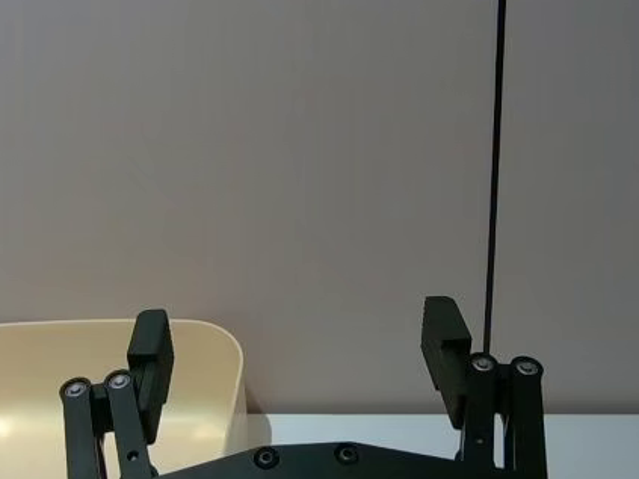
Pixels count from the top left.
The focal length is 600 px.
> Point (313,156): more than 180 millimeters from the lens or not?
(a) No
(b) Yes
b
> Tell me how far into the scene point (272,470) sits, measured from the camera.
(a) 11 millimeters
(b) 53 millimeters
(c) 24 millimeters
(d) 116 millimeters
d
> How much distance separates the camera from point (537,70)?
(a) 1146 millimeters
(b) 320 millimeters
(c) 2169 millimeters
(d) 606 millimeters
b
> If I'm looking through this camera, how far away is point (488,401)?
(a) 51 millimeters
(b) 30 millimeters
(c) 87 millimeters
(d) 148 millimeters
d
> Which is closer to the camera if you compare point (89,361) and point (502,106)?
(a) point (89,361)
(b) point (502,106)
b
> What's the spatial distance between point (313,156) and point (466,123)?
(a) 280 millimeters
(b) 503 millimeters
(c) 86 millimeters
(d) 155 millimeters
c
